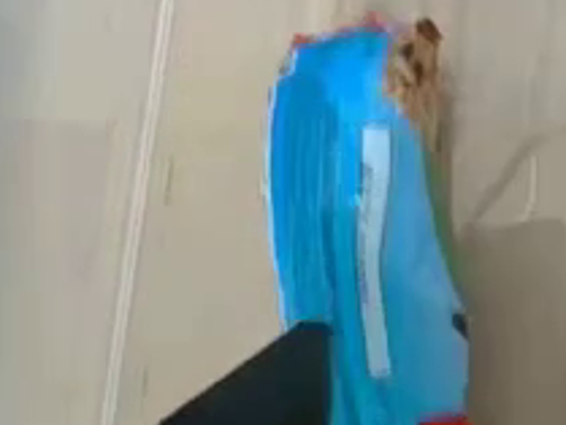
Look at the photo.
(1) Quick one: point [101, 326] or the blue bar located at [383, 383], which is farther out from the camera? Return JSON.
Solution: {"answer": "point [101, 326]"}
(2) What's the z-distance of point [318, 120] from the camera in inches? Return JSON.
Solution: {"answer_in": 6.4}
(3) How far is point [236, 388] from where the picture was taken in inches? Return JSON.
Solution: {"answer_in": 3.6}
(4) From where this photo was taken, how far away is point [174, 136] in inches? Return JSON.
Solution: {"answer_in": 7.6}
